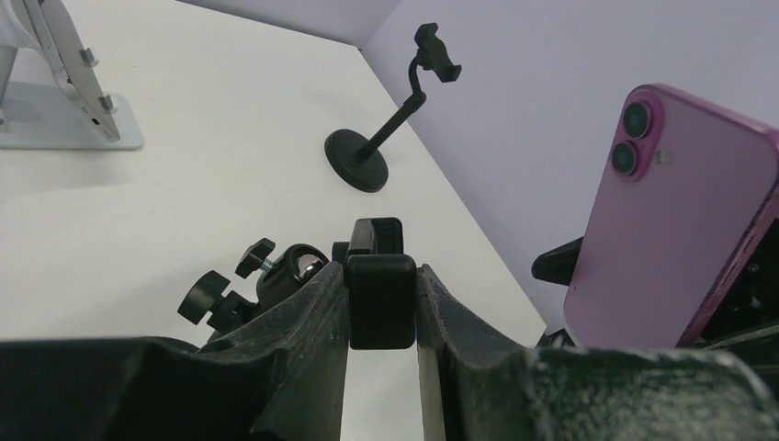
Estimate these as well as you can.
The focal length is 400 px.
Please report the left/right offset of the pink phone seen at [683, 216] from the gripper. Answer in inches. 4.4in to the right
How far does the hand have to reach forward to get level with the pink phone seen at [683, 216], in inches? 0.6in
